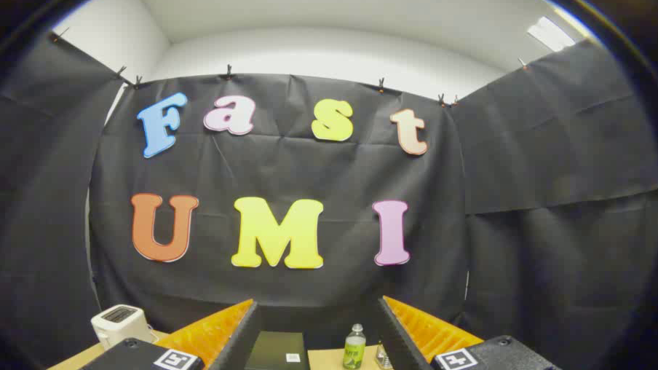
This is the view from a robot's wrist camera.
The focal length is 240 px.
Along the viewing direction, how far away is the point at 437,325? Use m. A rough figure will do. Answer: 0.09m
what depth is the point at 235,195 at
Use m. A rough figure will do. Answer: 0.89m
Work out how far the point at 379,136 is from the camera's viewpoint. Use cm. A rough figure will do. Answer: 114cm
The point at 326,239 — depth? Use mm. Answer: 897mm
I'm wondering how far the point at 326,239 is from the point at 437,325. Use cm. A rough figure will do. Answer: 83cm
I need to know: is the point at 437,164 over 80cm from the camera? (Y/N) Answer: Y
